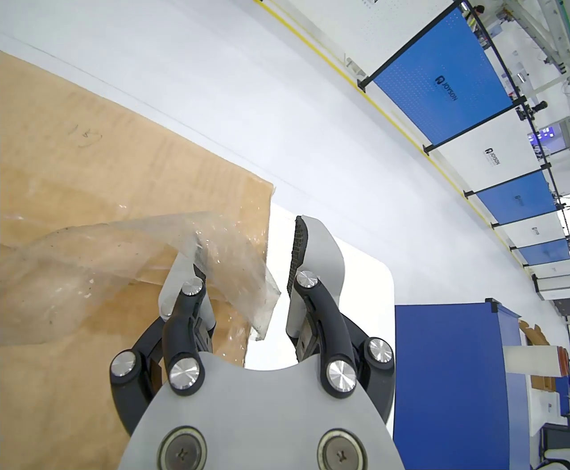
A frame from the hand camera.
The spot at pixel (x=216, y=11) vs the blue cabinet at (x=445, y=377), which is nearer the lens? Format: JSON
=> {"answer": "blue cabinet at (x=445, y=377)"}
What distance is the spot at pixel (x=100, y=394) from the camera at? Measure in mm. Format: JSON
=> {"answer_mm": 105}
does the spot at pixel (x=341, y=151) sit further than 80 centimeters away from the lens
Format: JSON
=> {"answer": true}
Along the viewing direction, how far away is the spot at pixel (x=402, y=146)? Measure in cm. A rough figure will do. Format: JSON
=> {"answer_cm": 254}
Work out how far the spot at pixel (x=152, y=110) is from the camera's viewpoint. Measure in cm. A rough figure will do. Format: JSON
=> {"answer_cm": 94}
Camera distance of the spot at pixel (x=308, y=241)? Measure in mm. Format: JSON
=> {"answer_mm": 104}
